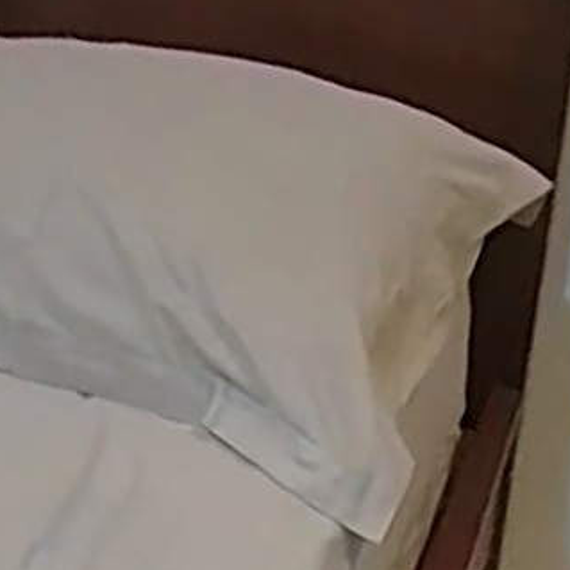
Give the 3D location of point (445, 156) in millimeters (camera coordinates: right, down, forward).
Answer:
(143, -114, 1117)

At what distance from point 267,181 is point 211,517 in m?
0.288

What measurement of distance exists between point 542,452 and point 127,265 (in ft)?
2.350

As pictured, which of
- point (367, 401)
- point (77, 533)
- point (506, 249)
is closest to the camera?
point (77, 533)

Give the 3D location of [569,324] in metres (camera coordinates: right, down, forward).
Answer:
(0.339, 0.048, 1.490)

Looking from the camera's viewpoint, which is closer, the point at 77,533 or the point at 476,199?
the point at 77,533

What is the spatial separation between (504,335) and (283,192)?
1.596ft

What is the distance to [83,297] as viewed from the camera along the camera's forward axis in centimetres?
103.7

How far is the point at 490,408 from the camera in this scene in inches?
54.93

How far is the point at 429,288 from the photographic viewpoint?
3.526ft

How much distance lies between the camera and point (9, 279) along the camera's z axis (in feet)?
3.447

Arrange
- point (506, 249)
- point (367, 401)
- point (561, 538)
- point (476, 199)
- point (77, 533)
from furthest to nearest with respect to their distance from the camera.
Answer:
point (561, 538), point (506, 249), point (476, 199), point (367, 401), point (77, 533)

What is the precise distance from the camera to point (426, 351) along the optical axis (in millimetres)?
1071

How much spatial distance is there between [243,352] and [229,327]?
0.99 inches

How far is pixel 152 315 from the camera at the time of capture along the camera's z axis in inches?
39.63

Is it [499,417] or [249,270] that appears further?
[499,417]

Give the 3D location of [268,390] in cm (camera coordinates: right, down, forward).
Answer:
(-1.2, 8.0, 93.4)

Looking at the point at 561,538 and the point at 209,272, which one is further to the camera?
the point at 561,538

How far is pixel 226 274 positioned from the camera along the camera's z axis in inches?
38.68

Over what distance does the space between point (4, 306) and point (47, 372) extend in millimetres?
71

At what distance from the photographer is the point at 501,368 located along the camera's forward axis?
4.617ft

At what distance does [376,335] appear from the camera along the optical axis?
98.4cm

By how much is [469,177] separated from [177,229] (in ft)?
0.975
